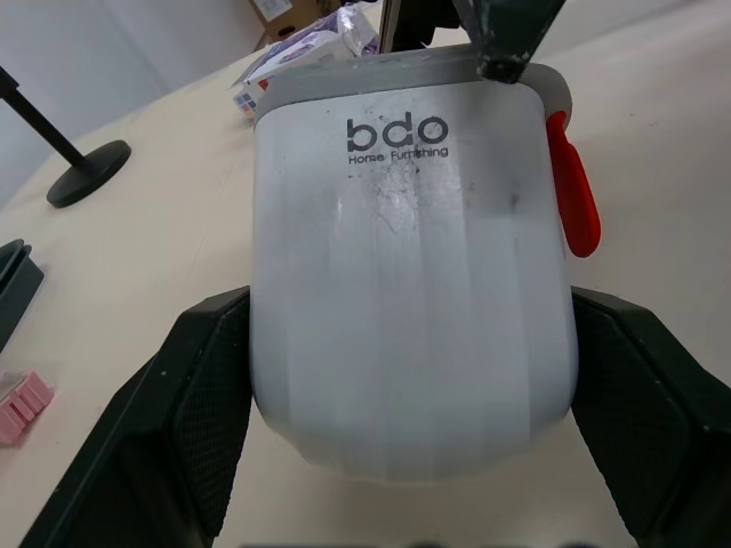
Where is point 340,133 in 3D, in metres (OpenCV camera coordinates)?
(-0.005, -0.027, 0.084)

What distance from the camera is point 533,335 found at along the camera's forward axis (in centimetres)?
7.3

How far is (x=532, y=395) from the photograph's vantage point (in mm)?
71

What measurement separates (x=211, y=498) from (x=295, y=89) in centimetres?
7.5

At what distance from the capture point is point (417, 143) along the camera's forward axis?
0.08m

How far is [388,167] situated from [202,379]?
0.05m

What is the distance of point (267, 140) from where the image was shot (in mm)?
89

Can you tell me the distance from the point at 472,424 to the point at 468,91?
0.06 m

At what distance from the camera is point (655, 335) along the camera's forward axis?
6.8 centimetres

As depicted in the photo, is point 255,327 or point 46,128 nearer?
point 255,327

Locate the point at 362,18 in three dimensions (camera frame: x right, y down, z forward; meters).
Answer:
(-0.003, -0.186, 0.320)

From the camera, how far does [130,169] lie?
1.494 ft

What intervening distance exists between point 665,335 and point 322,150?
6.5cm

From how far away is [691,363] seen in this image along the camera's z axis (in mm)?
63

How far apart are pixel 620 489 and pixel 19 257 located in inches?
16.05

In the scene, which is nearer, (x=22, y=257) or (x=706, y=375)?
(x=706, y=375)

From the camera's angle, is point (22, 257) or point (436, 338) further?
point (22, 257)

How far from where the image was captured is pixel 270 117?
0.09 meters

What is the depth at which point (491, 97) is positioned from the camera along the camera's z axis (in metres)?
0.08

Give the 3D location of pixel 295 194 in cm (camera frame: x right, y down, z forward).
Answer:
(-1.3, -1.5, 8.3)

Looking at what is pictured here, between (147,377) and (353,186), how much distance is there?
0.147ft
